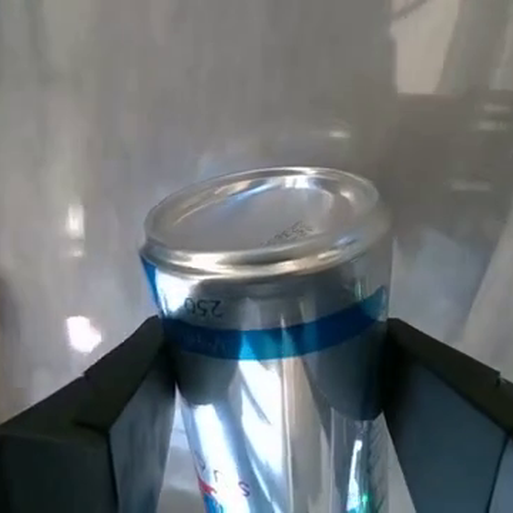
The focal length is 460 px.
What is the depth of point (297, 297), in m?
0.073
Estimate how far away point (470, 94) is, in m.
0.101
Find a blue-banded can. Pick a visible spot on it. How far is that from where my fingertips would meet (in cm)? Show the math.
Where the fingertips would meet: at (284, 341), depth ~ 11.0 cm
Blue-banded can: at (267, 305), depth ~ 7.3 cm
Ahead = object depth - fingertip depth = 7.3 - 11.0 = -3.7 cm
Right of the fingertips ~ -0.6 cm
Down from the fingertips ~ -1.2 cm
Straight-line distance = sqrt(ahead**2 + right**2 + down**2) = sqrt((-3.7)**2 + (-0.6)**2 + (-1.2)**2) = 3.9 cm
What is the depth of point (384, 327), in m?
0.090
